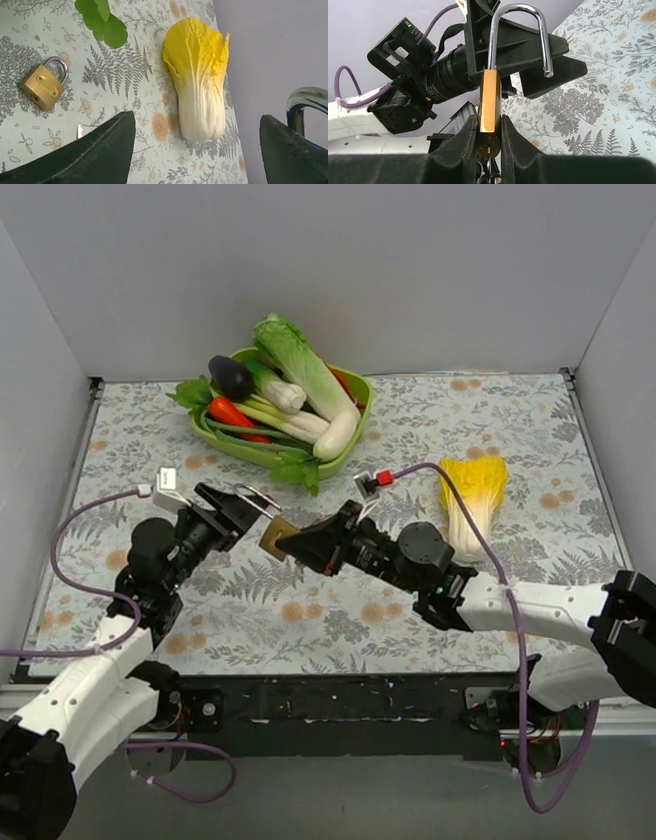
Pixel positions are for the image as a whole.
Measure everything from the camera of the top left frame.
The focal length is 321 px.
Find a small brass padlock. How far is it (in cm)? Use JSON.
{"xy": [44, 85], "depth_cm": 30.9}
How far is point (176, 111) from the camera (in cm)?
55.9
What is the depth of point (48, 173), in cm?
7.8
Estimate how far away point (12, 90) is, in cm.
29.1
